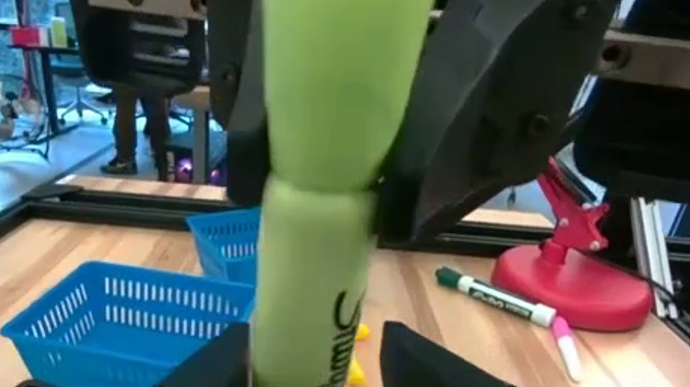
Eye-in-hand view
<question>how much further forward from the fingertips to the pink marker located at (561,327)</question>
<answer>~30.1 cm.</answer>
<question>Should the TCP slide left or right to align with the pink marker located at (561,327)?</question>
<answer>Right.</answer>
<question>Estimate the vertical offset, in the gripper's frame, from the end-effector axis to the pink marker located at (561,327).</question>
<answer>Down by 15.2 cm.</answer>
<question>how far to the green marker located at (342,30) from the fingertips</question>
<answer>~7.2 cm.</answer>
